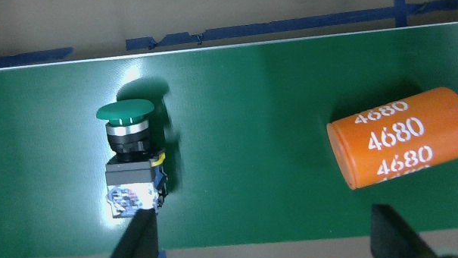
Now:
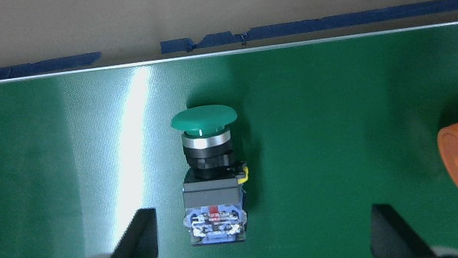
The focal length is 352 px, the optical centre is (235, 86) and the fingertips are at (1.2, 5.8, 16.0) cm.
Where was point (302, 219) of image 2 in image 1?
[215, 198]
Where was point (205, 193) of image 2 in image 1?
[123, 173]
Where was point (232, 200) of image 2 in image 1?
[145, 180]
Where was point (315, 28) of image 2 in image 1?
[262, 31]
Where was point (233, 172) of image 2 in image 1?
[148, 156]
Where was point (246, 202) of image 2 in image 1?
[166, 182]
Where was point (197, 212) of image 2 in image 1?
[117, 189]
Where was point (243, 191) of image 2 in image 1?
[163, 173]
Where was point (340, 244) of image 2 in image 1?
[246, 221]
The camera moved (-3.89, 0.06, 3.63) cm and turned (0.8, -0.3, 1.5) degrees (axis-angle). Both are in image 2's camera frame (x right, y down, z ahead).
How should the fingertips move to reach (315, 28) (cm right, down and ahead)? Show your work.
Match in image 1: (262, 31)
Lens distortion: small
With the camera's turn undone = (262, 31) rotated by (-0.8, 0.3, -1.5) degrees = (262, 35)
Shift in x = 262 - 315 = -53 px
Pixels from centre = 262 - 235 = 27 px
Depth = (focal length · move right - pixels from centre · move ahead) / shift = (352 · (-3.89) - 27 · 3.63) / (-53) = (-1369.28 - 98.01) / (-53) = -1467.29 / (-53) = 27.7 cm
Right of the camera = (x - centre x) · depth / focal length = (315 - 235) · 27.7 / 352 = 6.3 cm
Down from the camera = (y - centre y) · depth / focal length = (28 - 86) · 27.7 / 352 = -4.6 cm
Offset = (right, down, depth) - fingertips = (6.3, -4.6, 27.7) - (1.2, 5.8, 16.0) = (5.1, -10.4, 11.7) cm
Between the fingers? no
